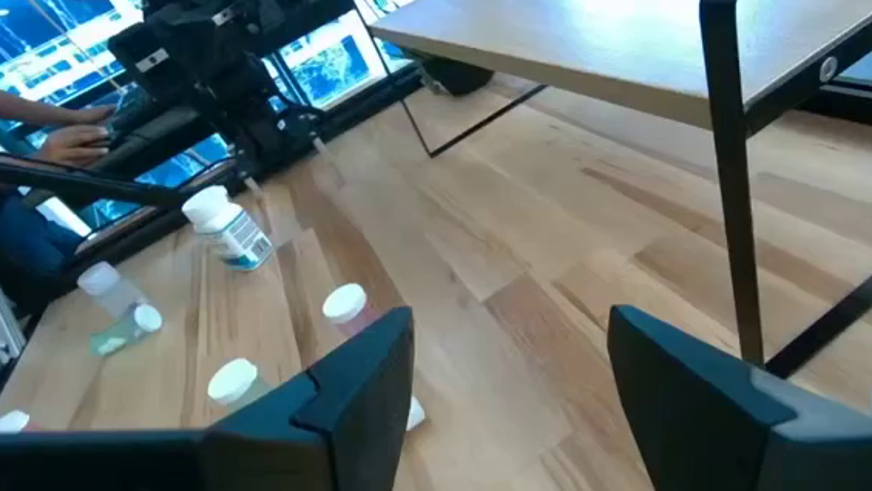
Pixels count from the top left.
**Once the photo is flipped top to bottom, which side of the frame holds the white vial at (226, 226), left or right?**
Left.

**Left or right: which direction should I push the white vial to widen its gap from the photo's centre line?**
Left.

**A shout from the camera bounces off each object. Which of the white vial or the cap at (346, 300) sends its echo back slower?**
The white vial.

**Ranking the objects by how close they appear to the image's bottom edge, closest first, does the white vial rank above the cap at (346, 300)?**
No.

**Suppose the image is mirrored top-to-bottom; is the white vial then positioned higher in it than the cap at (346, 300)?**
No.

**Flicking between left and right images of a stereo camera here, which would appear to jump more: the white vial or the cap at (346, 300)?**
The cap.

